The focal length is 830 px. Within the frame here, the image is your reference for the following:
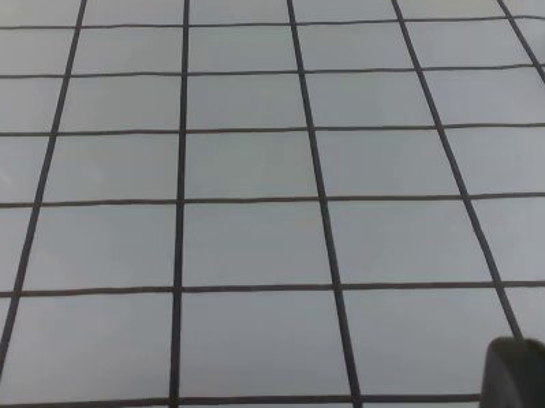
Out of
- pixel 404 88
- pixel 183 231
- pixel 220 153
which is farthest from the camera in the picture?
pixel 404 88

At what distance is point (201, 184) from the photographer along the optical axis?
0.968ft

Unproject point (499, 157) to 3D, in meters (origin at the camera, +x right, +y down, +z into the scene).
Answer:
(0.083, -0.017, 0.311)

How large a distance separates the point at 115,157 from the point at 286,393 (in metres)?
0.121

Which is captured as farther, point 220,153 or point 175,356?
point 220,153

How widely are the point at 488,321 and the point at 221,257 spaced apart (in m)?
0.084

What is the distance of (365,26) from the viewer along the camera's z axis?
0.385m

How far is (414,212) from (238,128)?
7.7cm

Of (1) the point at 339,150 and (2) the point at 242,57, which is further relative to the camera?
(2) the point at 242,57

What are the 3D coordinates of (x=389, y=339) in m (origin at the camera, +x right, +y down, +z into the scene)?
(0.034, 0.039, 0.244)

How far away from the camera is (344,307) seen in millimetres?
253

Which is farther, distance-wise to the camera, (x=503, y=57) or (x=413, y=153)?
(x=503, y=57)

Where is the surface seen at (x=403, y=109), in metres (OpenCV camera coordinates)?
(0.052, -0.038, 0.334)

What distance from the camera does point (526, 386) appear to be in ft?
0.323

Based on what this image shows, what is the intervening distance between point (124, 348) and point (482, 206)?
0.132 metres

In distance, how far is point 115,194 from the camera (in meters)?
0.290

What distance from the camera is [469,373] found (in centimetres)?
23.6

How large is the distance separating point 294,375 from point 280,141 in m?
0.110

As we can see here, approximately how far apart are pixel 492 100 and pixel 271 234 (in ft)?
0.397

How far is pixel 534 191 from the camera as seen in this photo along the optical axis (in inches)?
11.69

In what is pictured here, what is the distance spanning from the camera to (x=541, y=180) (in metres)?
0.302

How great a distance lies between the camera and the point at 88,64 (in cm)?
35.5

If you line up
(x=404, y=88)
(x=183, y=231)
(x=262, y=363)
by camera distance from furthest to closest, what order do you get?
(x=404, y=88), (x=183, y=231), (x=262, y=363)
